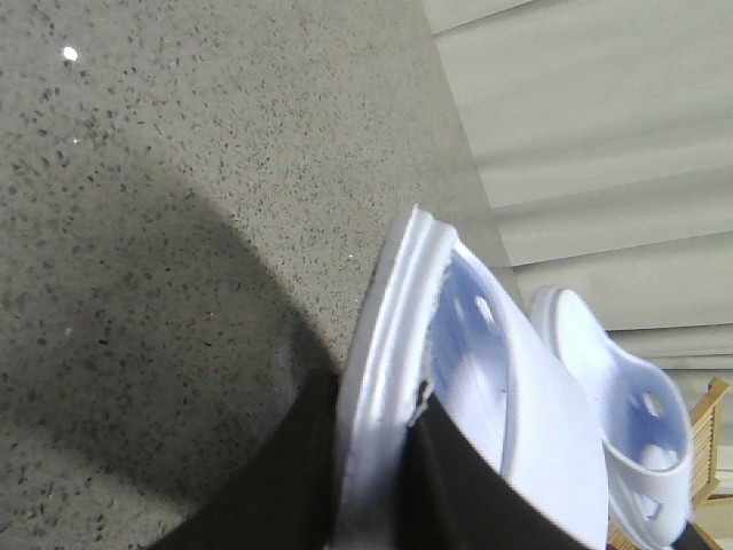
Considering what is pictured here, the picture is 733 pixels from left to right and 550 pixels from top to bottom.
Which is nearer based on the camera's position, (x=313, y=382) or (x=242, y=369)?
(x=313, y=382)

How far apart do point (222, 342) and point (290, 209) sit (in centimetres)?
8.5

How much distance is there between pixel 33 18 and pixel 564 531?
0.189 meters

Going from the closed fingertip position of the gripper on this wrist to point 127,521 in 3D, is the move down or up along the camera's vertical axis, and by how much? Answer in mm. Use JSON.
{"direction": "down", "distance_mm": 53}

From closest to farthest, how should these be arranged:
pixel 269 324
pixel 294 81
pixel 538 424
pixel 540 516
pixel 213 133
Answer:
1. pixel 540 516
2. pixel 538 424
3. pixel 213 133
4. pixel 269 324
5. pixel 294 81

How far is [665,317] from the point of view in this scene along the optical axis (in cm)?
87.7

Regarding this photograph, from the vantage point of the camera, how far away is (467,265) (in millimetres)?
147

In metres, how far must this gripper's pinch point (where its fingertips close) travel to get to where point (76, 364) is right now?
0.102

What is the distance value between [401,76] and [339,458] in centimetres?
42.0

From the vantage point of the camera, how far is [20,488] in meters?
0.152

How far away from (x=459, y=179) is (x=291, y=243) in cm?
35.6

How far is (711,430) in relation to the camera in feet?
3.284

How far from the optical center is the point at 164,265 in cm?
20.6

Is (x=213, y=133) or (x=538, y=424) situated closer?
(x=538, y=424)

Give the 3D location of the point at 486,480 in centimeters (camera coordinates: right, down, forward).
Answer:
(1.6, 3.1, 7.7)

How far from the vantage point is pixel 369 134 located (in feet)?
1.287

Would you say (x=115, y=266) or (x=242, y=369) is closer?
(x=115, y=266)

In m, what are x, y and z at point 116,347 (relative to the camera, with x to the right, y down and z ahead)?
(-0.081, 0.031, 0.184)

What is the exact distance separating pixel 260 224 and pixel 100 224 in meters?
0.088

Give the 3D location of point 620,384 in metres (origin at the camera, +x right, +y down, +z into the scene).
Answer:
(0.136, 0.071, 0.307)

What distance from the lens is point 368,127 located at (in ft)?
1.284

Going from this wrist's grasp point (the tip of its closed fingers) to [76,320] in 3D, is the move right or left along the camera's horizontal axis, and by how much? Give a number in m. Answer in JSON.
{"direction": "left", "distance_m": 0.088}

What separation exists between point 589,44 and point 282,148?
1.285 ft

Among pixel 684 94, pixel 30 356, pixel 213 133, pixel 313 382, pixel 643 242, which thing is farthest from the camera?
pixel 643 242

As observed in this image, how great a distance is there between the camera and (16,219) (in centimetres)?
15.8

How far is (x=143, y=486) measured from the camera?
0.620ft

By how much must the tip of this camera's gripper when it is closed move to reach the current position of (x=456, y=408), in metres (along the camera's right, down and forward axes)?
(0.024, 0.009, 0.035)
